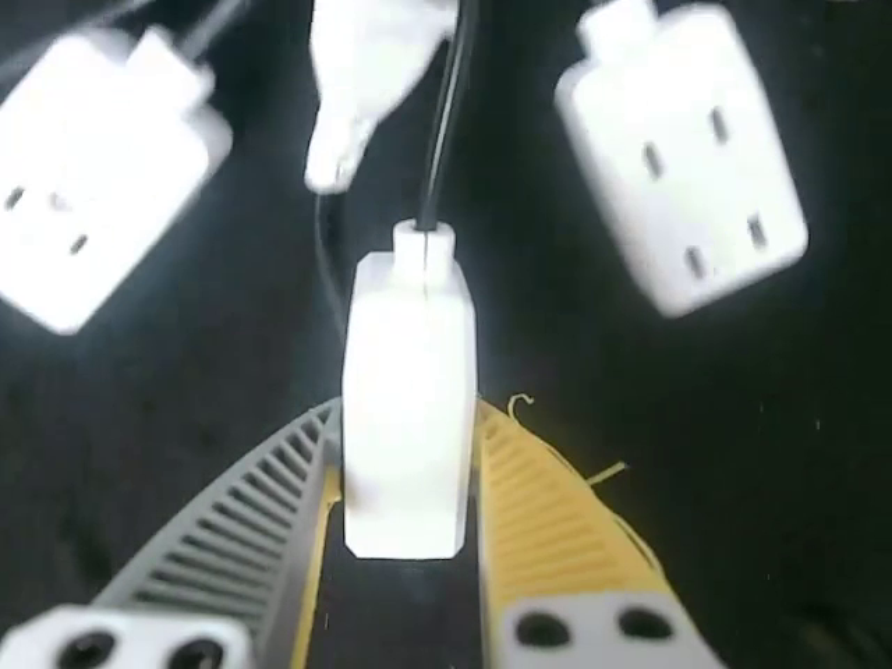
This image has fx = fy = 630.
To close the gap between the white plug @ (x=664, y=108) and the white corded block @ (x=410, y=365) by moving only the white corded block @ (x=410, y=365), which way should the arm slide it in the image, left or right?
Right

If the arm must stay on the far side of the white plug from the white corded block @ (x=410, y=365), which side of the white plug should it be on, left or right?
Right

